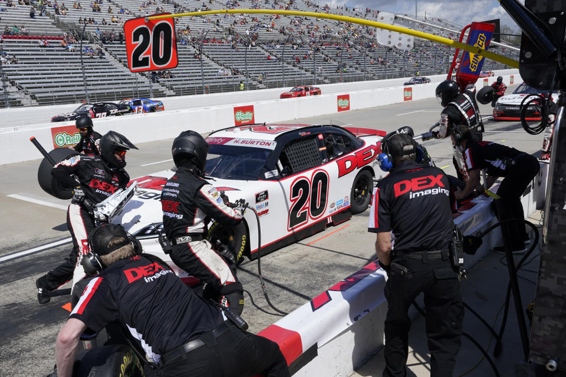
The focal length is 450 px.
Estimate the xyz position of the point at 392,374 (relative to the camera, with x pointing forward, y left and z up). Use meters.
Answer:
(3.04, -0.73, -1.25)

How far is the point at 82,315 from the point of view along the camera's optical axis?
7.38 ft

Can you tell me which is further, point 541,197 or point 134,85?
point 134,85

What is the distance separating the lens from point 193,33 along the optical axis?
4303 cm

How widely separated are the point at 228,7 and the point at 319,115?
31159mm

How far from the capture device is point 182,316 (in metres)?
2.38

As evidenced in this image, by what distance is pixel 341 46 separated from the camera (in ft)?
170

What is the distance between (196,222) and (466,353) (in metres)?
2.39

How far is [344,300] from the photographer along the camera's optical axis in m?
3.17

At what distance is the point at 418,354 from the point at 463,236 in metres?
1.01

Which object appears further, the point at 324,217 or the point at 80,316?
the point at 324,217

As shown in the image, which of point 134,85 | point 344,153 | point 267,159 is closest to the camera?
point 267,159

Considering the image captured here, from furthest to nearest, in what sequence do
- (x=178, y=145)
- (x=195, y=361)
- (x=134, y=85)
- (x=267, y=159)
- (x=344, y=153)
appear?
(x=134, y=85) → (x=344, y=153) → (x=267, y=159) → (x=178, y=145) → (x=195, y=361)

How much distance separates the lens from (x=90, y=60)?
3244cm

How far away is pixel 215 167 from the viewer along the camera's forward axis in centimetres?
605

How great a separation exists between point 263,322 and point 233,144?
282 centimetres

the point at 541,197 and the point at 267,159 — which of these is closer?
the point at 267,159

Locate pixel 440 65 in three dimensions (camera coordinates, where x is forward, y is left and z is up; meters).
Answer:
(50.56, -17.56, 13.73)

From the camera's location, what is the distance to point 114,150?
5.14 meters

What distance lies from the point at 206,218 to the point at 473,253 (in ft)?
7.12

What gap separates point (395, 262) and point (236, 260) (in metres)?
2.45

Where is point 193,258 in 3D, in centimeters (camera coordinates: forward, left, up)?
(372, 74, -58)

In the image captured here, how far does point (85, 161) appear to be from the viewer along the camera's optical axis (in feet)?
16.8
